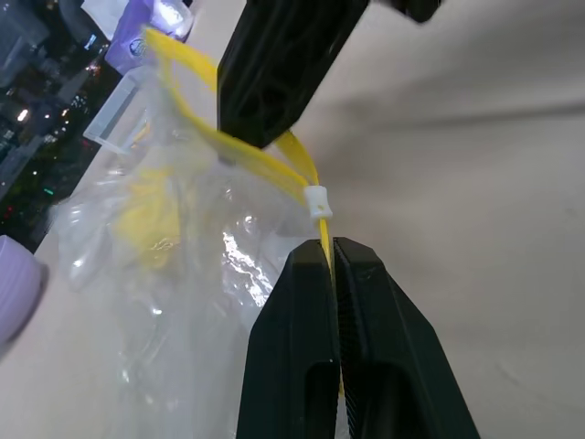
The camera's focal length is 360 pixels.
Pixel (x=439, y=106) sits 0.155 m from the camera.
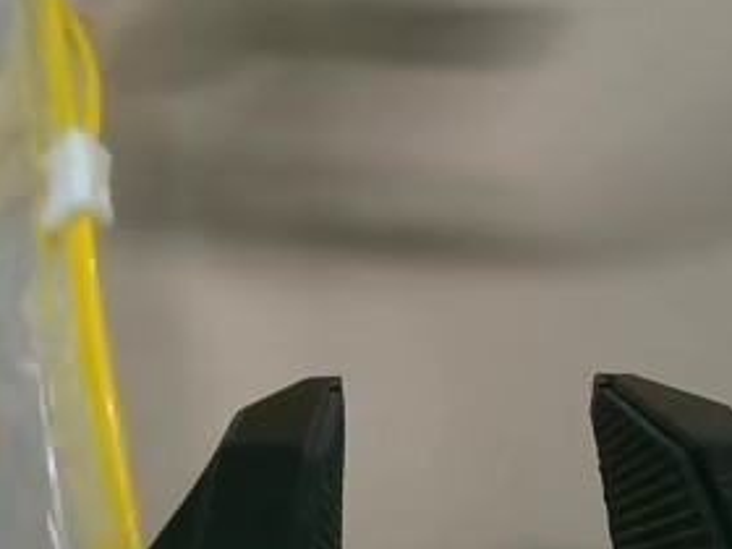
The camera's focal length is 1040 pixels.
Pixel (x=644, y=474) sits 0.081 m from the camera.
